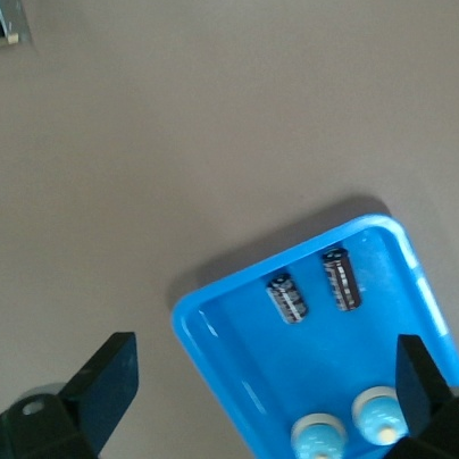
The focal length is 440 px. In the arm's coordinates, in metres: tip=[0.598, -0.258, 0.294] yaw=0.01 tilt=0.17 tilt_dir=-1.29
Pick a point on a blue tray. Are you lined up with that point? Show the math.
Blue tray: at (272, 370)
Where the gripper would land: (270, 178)
Error right in the picture ≈ -0.005 m
Error up in the picture ≈ -0.233 m
Picture right, in the arm's axes = (cos(yaw), sin(yaw)) = (cos(0.01), sin(0.01)) = (1.000, 0.010)
Picture up, in the arm's axes = (-sin(yaw), cos(yaw)) = (-0.010, 1.000)
Move = error right · picture right + error up · picture up = -0.005 · (1.000, 0.010) + (-0.233) · (-0.010, 1.000) = (-0.003, -0.233) m
New position = tip + move = (0.598, -0.258) + (-0.003, -0.233) = (0.595, -0.491) m
Length of the move = √((-0.003)² + (-0.233)²) = 0.233 m
Lined up (within 0.02 m)? 0.233 ≥ 0.02, so no
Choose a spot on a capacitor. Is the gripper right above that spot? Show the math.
Capacitor: at (282, 289)
Where the gripper would land: (270, 178)
Error right in the picture ≈ 0.009 m
Error up in the picture ≈ -0.110 m
Picture right, in the arm's axes = (cos(yaw), sin(yaw)) = (cos(0.01), sin(0.01)) = (1.000, 0.010)
Picture up, in the arm's axes = (-sin(yaw), cos(yaw)) = (-0.010, 1.000)
Move = error right · picture right + error up · picture up = 0.009 · (1.000, 0.010) + (-0.110) · (-0.010, 1.000) = (0.010, -0.110) m
New position = tip + move = (0.598, -0.258) + (0.010, -0.110) = (0.608, -0.368) m
Length of the move = √(0.010² + (-0.110)²) = 0.110 m
Lined up (within 0.02 m)? 0.110 ≥ 0.02, so no
